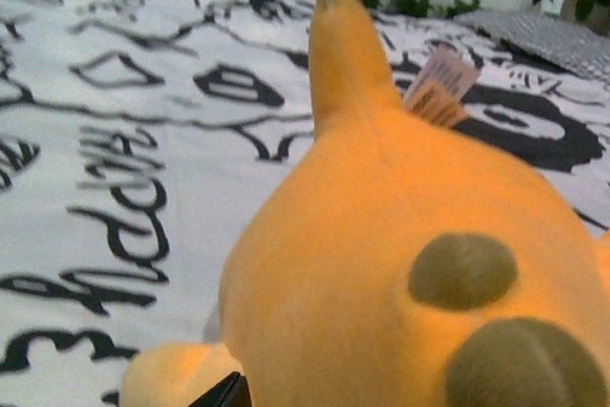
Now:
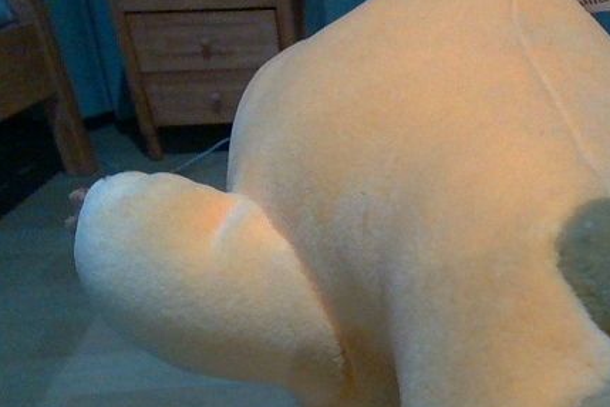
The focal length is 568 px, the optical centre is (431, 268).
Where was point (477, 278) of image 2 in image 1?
moved
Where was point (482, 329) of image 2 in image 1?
moved
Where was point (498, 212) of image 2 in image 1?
moved
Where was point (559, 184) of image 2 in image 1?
moved
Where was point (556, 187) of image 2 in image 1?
moved
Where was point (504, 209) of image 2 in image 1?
moved
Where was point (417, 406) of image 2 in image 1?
moved
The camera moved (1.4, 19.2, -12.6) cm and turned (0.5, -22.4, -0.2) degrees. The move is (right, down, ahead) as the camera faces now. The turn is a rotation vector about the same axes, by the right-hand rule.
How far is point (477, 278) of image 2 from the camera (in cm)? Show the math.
In image 1: it moved, so can't triangulate
Estimated depth ≈ 7.1 cm
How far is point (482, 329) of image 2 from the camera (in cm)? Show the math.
In image 1: it moved, so can't triangulate
Estimated depth ≈ 6.8 cm
